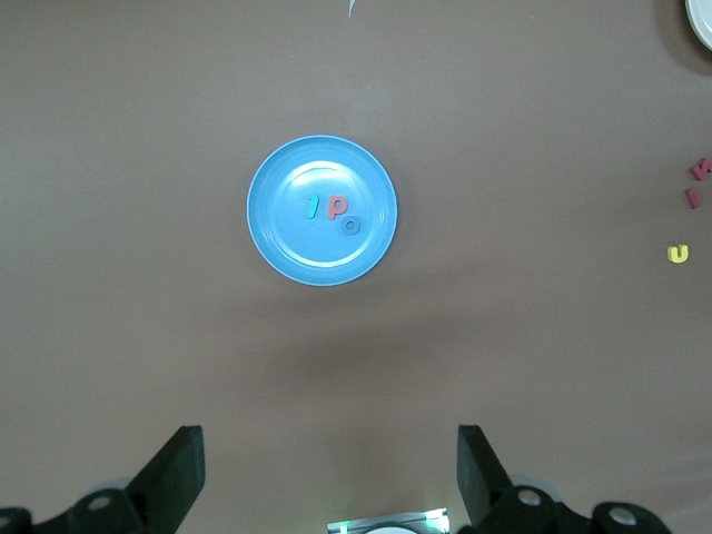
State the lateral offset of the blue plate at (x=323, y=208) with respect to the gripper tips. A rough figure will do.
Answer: 4 cm to the left
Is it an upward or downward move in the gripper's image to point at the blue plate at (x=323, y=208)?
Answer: Up
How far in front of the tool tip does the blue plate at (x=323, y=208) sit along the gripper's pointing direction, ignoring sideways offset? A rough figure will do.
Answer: 43 cm
